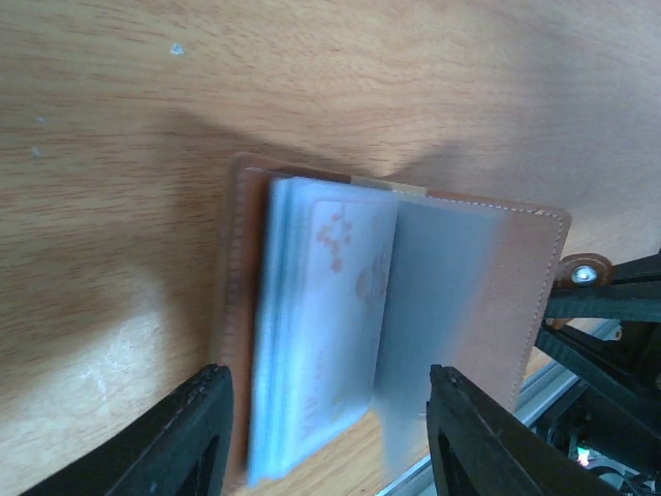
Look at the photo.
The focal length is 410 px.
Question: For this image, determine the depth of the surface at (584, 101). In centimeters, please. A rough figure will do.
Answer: 29 cm

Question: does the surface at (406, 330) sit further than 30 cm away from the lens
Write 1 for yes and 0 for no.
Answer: 0

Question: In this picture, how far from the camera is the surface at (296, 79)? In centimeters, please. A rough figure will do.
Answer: 13 cm

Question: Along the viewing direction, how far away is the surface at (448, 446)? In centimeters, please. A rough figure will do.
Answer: 9 cm

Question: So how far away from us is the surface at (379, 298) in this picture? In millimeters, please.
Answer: 149 mm

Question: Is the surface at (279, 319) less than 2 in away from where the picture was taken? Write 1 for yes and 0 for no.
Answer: 0

